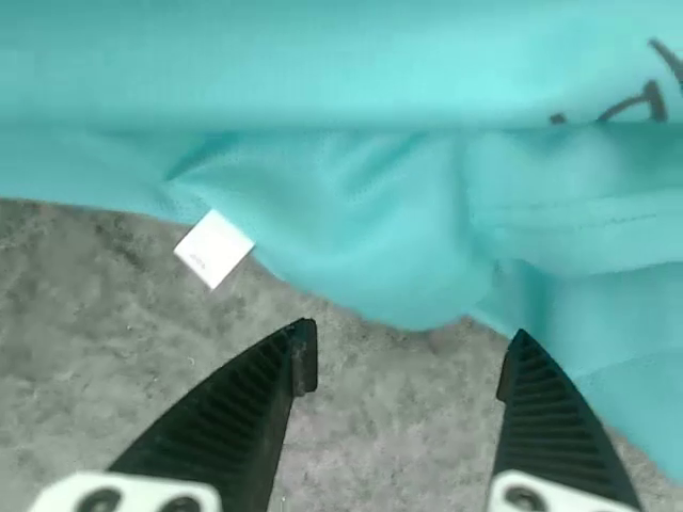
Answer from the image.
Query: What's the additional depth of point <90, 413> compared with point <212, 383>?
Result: 6.1 cm
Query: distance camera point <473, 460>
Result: 17.5 cm
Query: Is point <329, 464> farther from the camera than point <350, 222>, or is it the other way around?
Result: point <329, 464>
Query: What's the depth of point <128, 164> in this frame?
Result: 11.7 cm
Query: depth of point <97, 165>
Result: 12.0 cm
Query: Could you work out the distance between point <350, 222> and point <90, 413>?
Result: 11.6 cm
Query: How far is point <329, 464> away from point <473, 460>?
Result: 5.2 cm
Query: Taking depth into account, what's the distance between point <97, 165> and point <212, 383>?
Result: 6.2 cm
